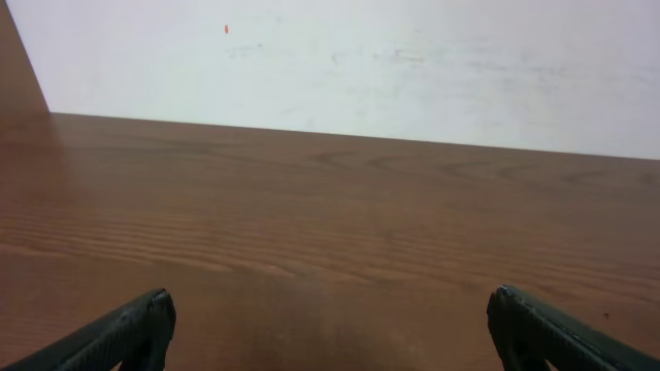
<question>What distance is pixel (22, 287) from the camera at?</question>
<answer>28.9 cm</answer>
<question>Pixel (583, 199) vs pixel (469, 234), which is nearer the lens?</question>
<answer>pixel (469, 234)</answer>
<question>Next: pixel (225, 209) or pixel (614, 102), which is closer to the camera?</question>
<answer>pixel (225, 209)</answer>
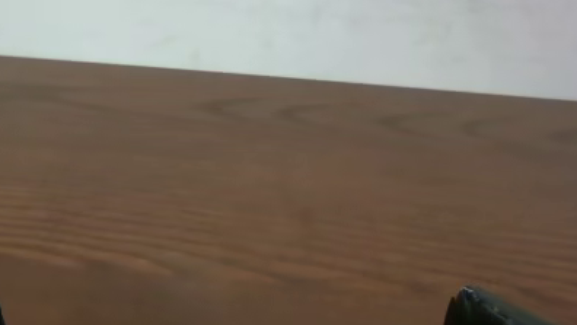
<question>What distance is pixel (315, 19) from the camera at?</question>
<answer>57.1 cm</answer>
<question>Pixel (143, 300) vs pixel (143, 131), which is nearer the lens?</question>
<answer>pixel (143, 300)</answer>
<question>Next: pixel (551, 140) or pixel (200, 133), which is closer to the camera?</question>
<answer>pixel (200, 133)</answer>
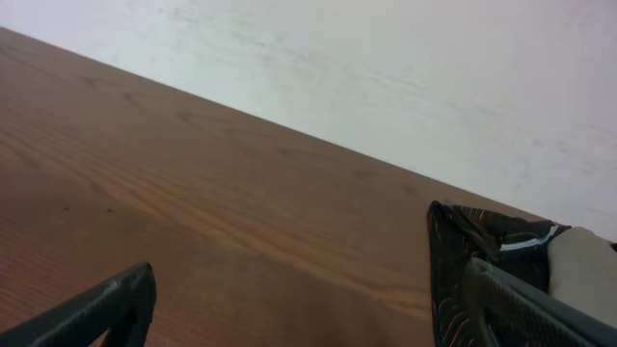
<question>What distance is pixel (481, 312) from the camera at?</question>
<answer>8.3 cm</answer>
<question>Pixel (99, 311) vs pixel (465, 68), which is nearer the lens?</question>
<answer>pixel (99, 311)</answer>
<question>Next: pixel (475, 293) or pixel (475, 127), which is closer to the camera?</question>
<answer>pixel (475, 293)</answer>
